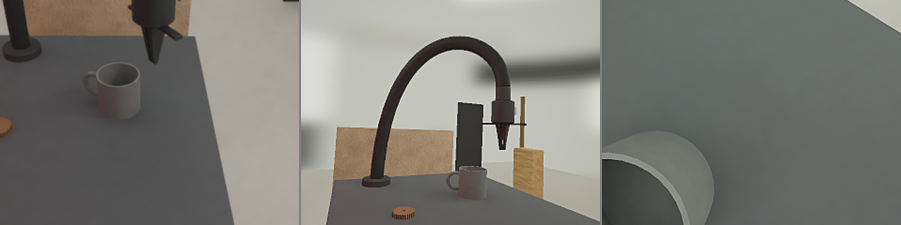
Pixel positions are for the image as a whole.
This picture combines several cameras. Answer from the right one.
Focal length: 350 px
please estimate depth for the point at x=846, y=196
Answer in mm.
247 millimeters.
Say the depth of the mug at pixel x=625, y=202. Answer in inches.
9.8 inches.
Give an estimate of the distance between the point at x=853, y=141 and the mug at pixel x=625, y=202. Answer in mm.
165 millimeters.
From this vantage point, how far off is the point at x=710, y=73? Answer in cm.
24.3 centimeters.
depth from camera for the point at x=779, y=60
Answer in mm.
241 millimeters.
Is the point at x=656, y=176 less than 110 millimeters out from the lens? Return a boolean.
False
